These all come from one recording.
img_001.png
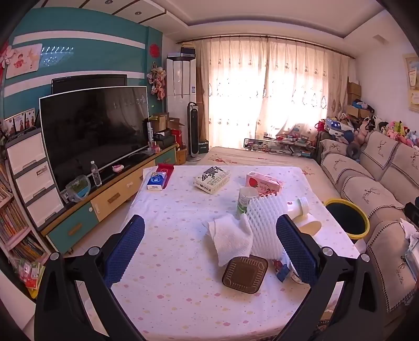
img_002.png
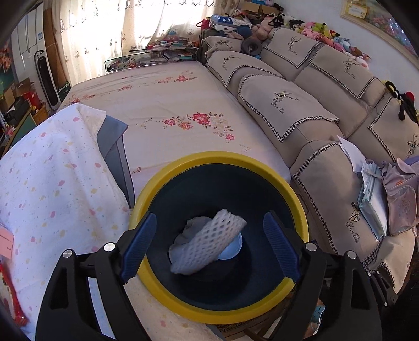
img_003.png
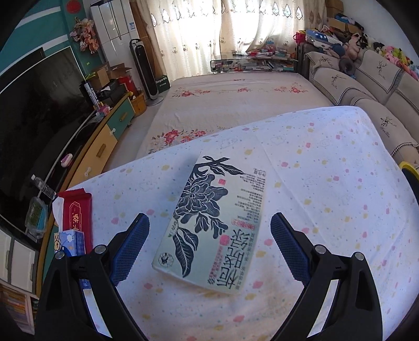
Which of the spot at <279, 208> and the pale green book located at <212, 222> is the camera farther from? Of the spot at <279, 208> and the pale green book located at <212, 222>, the one farther from the camera is the spot at <279, 208>.
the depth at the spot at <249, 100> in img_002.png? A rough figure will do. The distance from the camera to the spot at <249, 100> in img_002.png is 1.0m.
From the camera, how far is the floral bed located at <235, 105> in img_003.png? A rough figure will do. From the lens, the floral bed located at <235, 105> in img_003.png is about 1.3m away.
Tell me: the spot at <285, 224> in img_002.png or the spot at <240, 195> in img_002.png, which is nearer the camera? Between the spot at <285, 224> in img_002.png and the spot at <240, 195> in img_002.png, the one that comes first in depth is the spot at <285, 224> in img_002.png.
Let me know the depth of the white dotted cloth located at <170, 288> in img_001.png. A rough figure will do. Relative to the camera, the white dotted cloth located at <170, 288> in img_001.png sits at a depth of 0.2m.
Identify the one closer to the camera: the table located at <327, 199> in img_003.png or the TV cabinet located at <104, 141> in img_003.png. Between the TV cabinet located at <104, 141> in img_003.png and the table located at <327, 199> in img_003.png, the nearer to the camera turns out to be the table.
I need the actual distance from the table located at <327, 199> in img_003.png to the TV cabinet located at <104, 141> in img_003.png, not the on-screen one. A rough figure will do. The table located at <327, 199> in img_003.png and the TV cabinet located at <104, 141> in img_003.png are 1.6m apart.
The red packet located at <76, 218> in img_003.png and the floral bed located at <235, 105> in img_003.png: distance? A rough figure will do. The red packet located at <76, 218> in img_003.png and the floral bed located at <235, 105> in img_003.png are 1.4m apart.
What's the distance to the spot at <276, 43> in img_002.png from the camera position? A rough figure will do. Relative to the camera, the spot at <276, 43> in img_002.png sits at a depth of 1.3m.
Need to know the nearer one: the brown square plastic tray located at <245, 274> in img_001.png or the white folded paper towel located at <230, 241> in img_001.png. Checking the brown square plastic tray located at <245, 274> in img_001.png against the white folded paper towel located at <230, 241> in img_001.png, the one with less depth is the brown square plastic tray.
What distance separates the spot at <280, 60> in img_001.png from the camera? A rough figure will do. Seen from the camera, the spot at <280, 60> in img_001.png lies at a depth of 2.2m.
